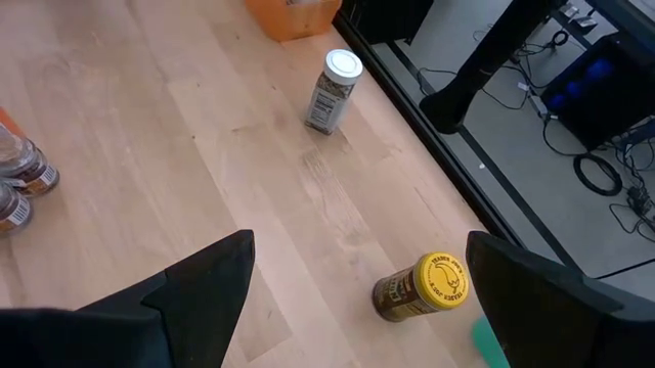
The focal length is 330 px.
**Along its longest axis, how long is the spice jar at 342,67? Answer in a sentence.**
The estimate for the length of the spice jar at 342,67 is 4.3 inches.

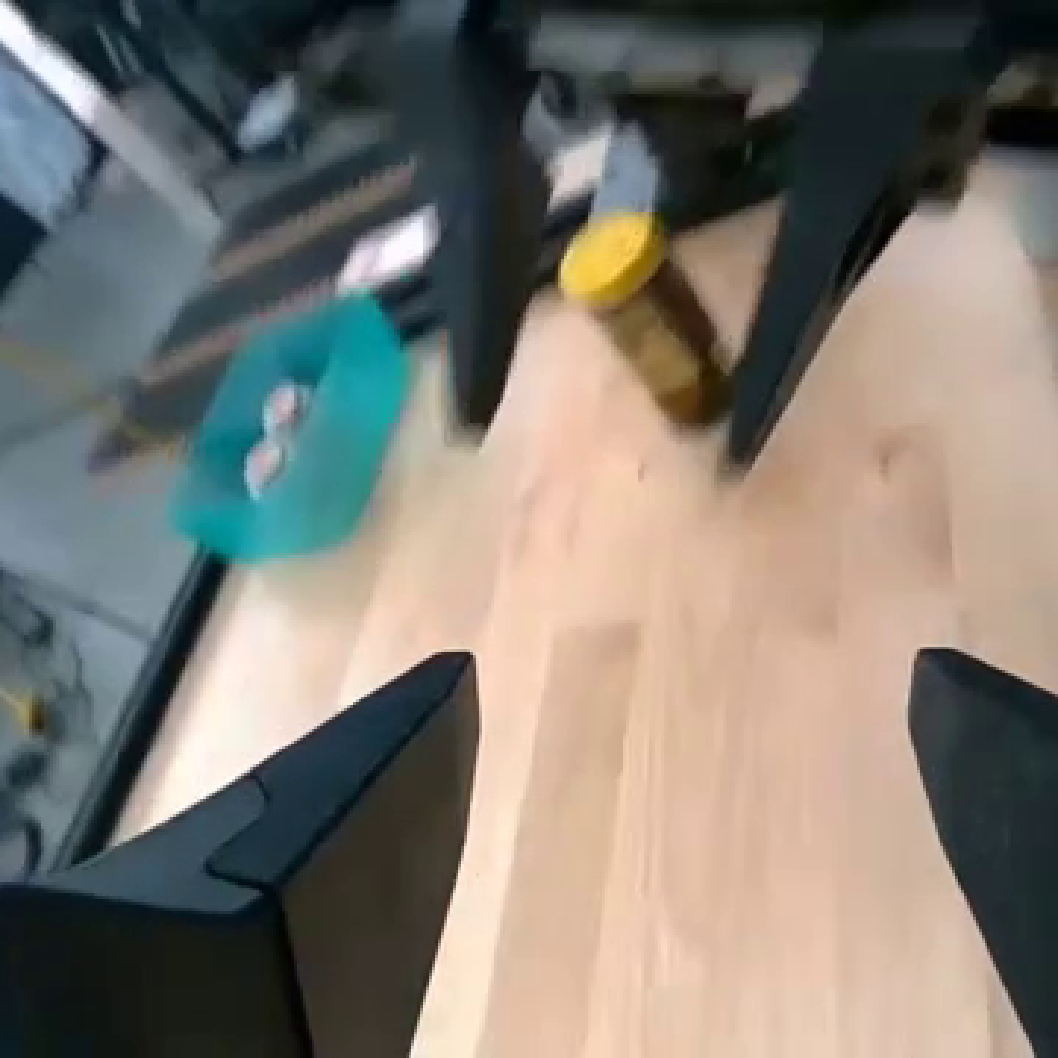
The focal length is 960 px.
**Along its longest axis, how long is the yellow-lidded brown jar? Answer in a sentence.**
The estimate for the length of the yellow-lidded brown jar is 4.3 inches.

